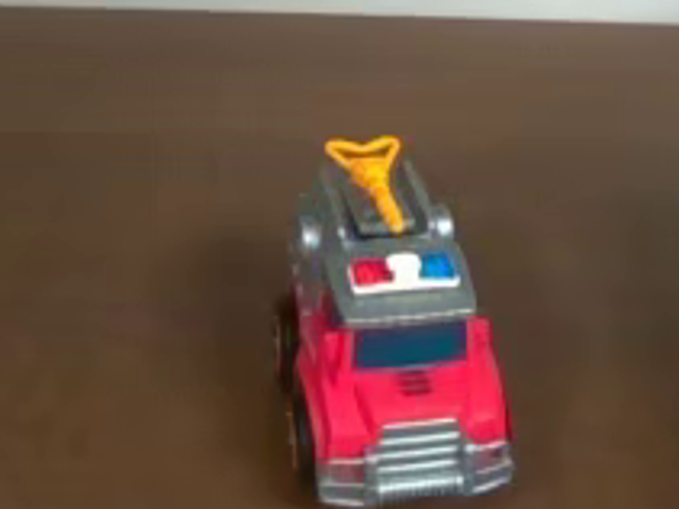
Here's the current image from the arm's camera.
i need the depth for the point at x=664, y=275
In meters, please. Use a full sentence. The distance from the camera to the point at x=664, y=275 is 0.408 meters.
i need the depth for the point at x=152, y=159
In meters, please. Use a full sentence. The distance from the camera to the point at x=152, y=159 is 0.473 meters.
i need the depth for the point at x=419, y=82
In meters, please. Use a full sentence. The distance from the camera to the point at x=419, y=82 is 0.541 meters.
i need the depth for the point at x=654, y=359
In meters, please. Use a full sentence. The distance from the camera to the point at x=654, y=359 is 0.370 meters.
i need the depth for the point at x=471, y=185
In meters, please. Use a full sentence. The distance from the camera to the point at x=471, y=185 is 0.459 meters.
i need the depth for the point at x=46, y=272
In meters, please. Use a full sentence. The distance from the camera to the point at x=46, y=272 is 0.404 meters.
